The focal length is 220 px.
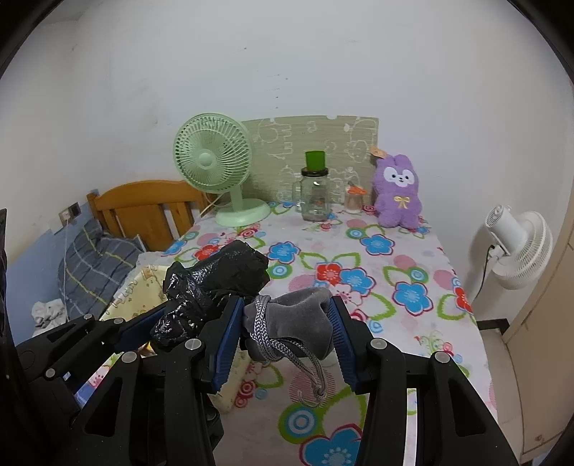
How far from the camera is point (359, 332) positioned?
0.086m

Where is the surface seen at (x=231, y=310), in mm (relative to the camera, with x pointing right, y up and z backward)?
(-26, -32, -103)

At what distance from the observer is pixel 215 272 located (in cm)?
13.8

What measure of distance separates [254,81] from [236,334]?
707mm

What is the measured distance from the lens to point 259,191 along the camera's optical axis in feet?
2.459

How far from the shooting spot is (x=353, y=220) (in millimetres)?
592

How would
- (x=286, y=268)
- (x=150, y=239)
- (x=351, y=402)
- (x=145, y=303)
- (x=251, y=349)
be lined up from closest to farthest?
(x=251, y=349), (x=351, y=402), (x=145, y=303), (x=286, y=268), (x=150, y=239)

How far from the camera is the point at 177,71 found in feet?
1.757

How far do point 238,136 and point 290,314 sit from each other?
47.0cm

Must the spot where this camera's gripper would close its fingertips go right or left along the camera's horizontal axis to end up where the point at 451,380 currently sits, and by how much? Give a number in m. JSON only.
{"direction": "right", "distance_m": 0.057}

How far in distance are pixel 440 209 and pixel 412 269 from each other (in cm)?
38.6

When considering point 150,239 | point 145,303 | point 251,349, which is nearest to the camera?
point 251,349

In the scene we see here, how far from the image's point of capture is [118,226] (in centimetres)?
102.4

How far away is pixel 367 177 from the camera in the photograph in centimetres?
63.8

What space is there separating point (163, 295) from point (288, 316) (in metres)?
0.328

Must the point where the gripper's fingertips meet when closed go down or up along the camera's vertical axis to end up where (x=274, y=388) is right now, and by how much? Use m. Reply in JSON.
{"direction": "down", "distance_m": 0.146}

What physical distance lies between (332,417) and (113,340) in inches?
9.41

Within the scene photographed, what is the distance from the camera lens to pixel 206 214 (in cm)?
78.9

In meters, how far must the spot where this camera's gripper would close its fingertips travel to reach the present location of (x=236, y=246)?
0.054

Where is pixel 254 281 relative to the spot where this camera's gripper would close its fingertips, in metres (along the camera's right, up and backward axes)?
(-0.022, 0.013, -0.016)

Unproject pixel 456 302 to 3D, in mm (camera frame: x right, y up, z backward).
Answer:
(316, -105, -307)

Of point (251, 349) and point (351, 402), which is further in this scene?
point (351, 402)

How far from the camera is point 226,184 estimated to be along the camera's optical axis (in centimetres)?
53.4

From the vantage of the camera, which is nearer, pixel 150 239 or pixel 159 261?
pixel 159 261

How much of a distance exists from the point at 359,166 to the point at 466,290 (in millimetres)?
754

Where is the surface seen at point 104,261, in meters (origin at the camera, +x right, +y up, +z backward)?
(-0.858, -0.076, -0.786)

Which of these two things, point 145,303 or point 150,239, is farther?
point 150,239
